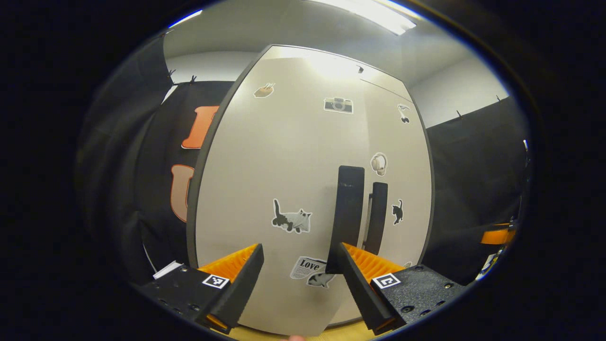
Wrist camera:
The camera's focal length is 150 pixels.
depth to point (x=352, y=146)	266 millimeters
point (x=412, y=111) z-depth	340 millimeters
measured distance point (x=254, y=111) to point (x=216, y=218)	218 millimeters
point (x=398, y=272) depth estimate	64 millimeters
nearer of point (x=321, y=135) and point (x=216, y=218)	point (x=216, y=218)
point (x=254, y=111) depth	250 millimeters
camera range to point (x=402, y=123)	315 millimeters
